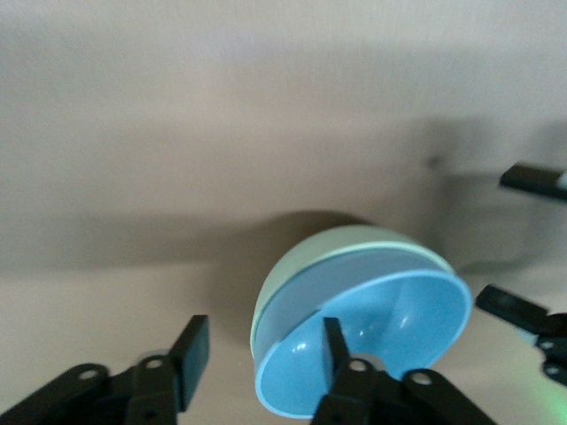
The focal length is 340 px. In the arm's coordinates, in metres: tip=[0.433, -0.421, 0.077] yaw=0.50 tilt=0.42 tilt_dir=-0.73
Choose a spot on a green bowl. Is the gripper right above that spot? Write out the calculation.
Green bowl: pixel (289, 263)
Spot straight below the gripper: (262, 328)
Gap right in the picture ≈ 0.019 m
Gap up in the picture ≈ 0.016 m
Picture right, in the arm's axes = (cos(yaw), sin(yaw)) = (cos(0.50), sin(0.50)) = (0.878, 0.479)
Picture up, in the arm's axes = (-sin(yaw), cos(yaw)) = (-0.479, 0.878)
Move = gap right × picture right + gap up × picture up = 0.019 × (0.878, 0.479) + 0.016 × (-0.479, 0.878) = (0.009, 0.023) m
Goal = tip + move = (0.433, -0.421) + (0.009, 0.023) = (0.442, -0.398) m
Distance to move = √(0.009² + 0.023²) = 0.025 m
Lined up (within 0.02 m)? 0.025 ≥ 0.02, so no
